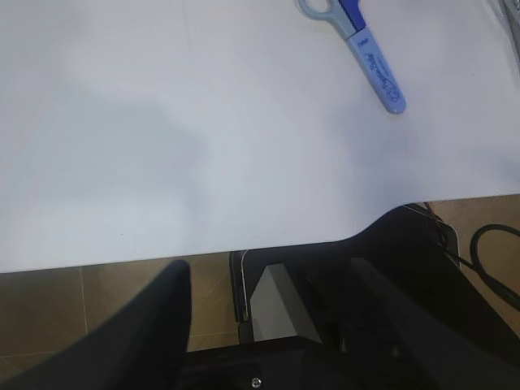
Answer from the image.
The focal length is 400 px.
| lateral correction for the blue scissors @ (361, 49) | right |
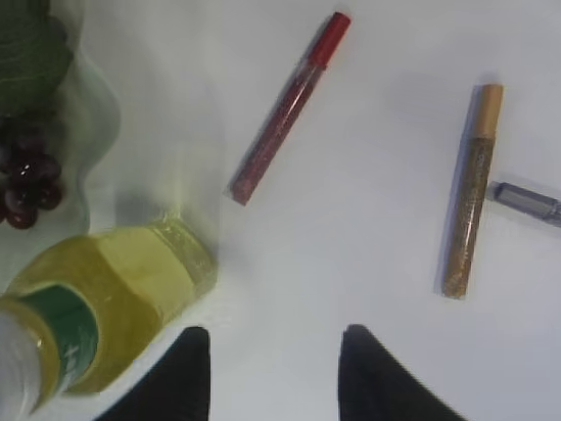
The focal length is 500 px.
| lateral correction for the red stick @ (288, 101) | right |
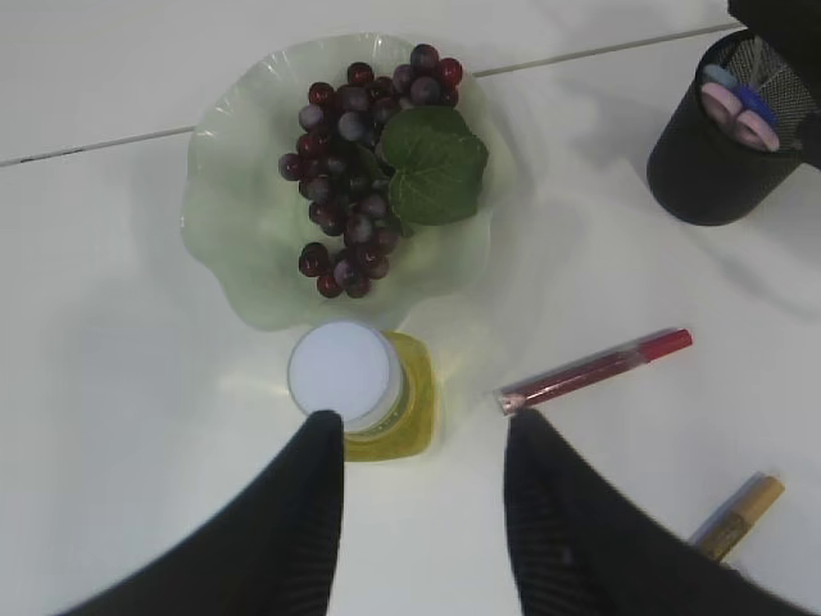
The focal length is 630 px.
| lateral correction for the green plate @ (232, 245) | left |
